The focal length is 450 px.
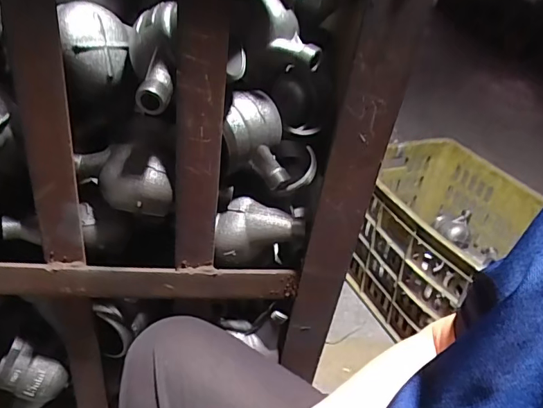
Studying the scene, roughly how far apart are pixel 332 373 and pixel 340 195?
25.68 inches

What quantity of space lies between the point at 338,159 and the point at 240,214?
119mm

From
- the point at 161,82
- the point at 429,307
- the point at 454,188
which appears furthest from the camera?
the point at 454,188

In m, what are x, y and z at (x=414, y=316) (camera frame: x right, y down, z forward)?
(0.309, 0.244, 0.994)

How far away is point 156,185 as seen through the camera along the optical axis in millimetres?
410

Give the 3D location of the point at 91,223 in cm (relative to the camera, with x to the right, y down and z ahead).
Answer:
(-17.9, 2.0, 44.2)

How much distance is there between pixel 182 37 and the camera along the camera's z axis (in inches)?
13.49

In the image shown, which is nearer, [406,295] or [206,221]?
[206,221]

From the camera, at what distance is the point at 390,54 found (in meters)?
0.362

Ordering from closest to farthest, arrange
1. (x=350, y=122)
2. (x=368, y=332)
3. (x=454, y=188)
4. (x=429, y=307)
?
(x=350, y=122) → (x=429, y=307) → (x=368, y=332) → (x=454, y=188)

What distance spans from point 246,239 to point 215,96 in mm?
157

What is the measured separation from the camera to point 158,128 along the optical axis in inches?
16.29

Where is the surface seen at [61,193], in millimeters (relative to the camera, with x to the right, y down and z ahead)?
(-191, -9, 405)

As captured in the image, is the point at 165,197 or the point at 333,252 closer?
the point at 165,197

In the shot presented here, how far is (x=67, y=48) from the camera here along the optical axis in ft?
1.165

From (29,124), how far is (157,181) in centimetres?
11.4

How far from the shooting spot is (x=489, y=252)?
1159 millimetres

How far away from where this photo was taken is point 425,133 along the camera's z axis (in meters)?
2.516

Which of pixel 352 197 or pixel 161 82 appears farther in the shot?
pixel 352 197

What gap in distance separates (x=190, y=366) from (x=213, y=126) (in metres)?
0.226

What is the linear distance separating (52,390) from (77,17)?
1.449ft

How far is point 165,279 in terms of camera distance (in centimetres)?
47.1

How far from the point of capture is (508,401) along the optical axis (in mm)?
196
